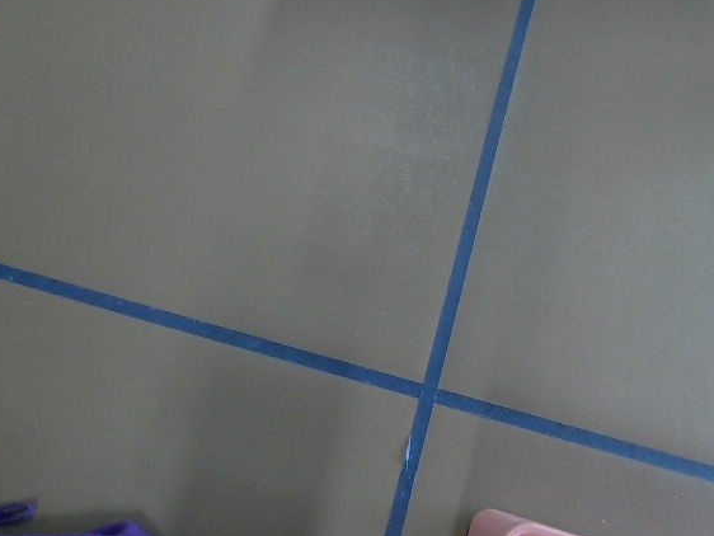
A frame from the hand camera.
Work out how far the surface at x=604, y=182 is from the camera's viewpoint. (in cm) -> 42.4
Camera-to-surface at x=419, y=286 range? (in cm) -> 40.5
Tell me the distance from the camera to the surface at x=632, y=123. (in cm) -> 43.4
please estimate depth for the surface at x=529, y=140
(in cm) -> 43.0
Looking at this photo, what's the depth of the surface at x=502, y=488? (in cm) -> 37.8
How much distance separates the camera from the surface at x=212, y=229? (in cm) -> 41.1
Compute the depth of the surface at x=347, y=117 in camera coordinates. (in cm) -> 43.1
